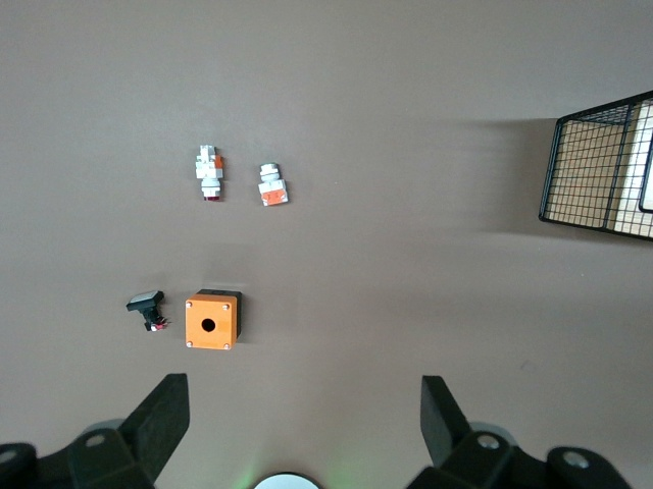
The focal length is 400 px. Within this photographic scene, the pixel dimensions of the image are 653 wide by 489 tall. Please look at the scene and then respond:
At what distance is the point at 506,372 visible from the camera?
2.193 feet

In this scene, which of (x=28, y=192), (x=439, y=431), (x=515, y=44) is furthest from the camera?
(x=28, y=192)

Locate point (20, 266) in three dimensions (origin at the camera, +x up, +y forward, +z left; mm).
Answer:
(-30, 666, 525)

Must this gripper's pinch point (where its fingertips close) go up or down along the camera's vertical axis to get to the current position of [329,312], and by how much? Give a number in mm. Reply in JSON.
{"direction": "down", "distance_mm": 44}

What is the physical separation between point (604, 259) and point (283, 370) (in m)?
0.559

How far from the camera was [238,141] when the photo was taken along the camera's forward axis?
621 mm

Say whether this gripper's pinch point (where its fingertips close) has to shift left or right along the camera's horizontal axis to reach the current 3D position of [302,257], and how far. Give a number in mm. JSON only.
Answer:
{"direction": "left", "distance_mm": 34}

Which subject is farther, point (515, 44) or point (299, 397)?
point (299, 397)

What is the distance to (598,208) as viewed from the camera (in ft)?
1.666

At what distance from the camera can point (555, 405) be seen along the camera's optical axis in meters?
0.675

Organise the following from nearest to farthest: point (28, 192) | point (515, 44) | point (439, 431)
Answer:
1. point (439, 431)
2. point (515, 44)
3. point (28, 192)

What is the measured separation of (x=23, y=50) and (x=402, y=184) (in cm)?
62.2

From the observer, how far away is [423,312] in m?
0.656

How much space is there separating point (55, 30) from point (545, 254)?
0.841m

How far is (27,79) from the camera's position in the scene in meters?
0.615

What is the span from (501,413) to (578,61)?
1.894 feet

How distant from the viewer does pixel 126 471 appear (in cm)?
8.7

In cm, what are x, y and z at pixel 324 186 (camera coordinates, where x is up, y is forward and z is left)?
(9.8, 62.7, 0.8)

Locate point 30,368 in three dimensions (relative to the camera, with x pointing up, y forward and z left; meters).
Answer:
(-0.213, 0.698, 0.533)

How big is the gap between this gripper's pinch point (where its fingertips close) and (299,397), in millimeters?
564

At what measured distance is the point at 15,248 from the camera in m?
0.661

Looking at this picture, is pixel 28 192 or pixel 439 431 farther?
pixel 28 192

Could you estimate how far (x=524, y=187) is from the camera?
61.6cm

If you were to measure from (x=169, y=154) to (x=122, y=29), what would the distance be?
0.647ft

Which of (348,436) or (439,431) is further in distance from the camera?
(348,436)

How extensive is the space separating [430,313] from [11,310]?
2.358 feet

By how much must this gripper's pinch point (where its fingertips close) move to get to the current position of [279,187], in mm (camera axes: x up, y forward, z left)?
(155, 441, 67)
